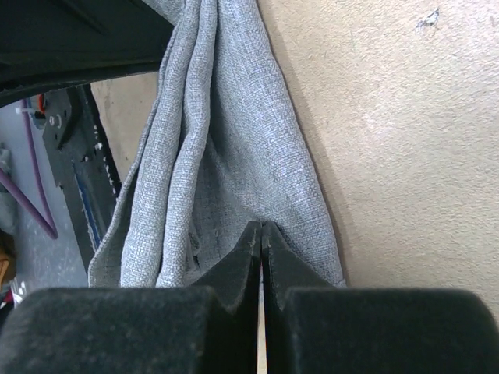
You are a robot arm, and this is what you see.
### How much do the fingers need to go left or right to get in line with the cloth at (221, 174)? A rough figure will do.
19 mm to the left

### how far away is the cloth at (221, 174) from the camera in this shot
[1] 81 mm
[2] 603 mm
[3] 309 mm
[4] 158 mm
[4] 158 mm

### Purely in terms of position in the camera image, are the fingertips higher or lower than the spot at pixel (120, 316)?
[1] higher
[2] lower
[1] higher

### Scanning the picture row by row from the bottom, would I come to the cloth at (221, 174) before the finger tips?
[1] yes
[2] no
[2] no

